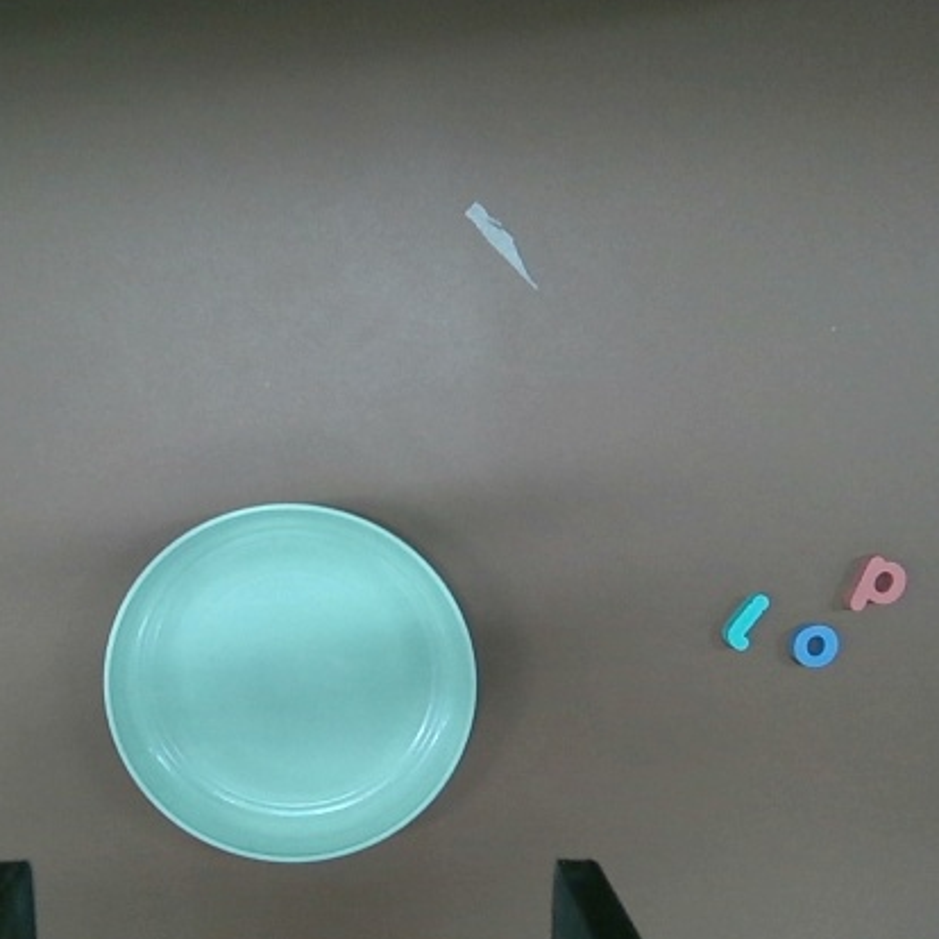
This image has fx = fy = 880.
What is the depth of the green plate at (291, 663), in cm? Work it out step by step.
Physical size ≈ 19.8 cm
Edges: (105, 682), (475, 682)
Apparent size = 475 - 105 = 370 px
Distance = focal length * physical size / apparent size = 880 * 19.8 / 370 = 47.1 cm
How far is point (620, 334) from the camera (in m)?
0.465
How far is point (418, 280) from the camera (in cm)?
46.0
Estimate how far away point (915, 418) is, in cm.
47.3
